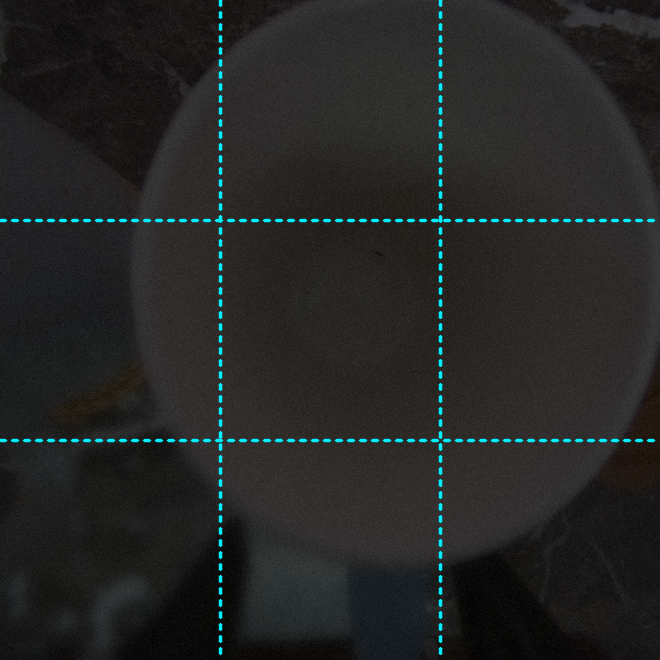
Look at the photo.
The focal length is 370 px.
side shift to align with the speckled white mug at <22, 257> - 6.3 centimeters to the left.
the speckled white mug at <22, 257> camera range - 7.2 centimeters.
